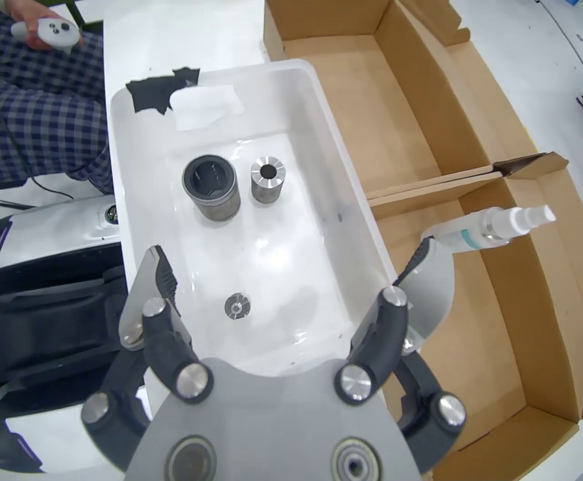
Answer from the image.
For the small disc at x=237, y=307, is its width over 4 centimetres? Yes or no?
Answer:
No.
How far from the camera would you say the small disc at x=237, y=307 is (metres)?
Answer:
0.204 metres.
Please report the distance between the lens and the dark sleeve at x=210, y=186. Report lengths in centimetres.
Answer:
24.6 centimetres.
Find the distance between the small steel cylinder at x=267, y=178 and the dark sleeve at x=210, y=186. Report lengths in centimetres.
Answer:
6.5 centimetres.
